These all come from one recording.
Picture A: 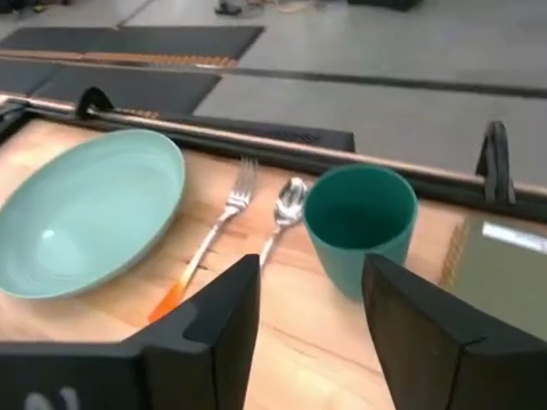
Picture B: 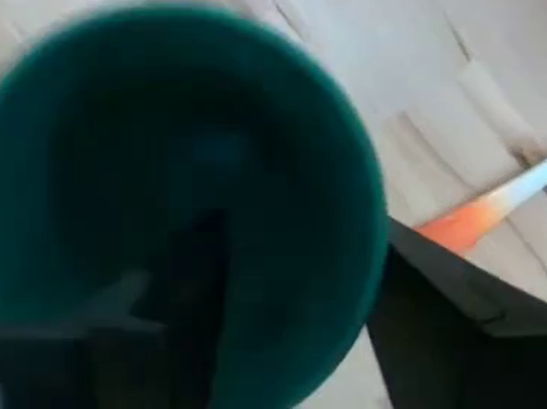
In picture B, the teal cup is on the left.
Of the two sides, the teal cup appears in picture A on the right.
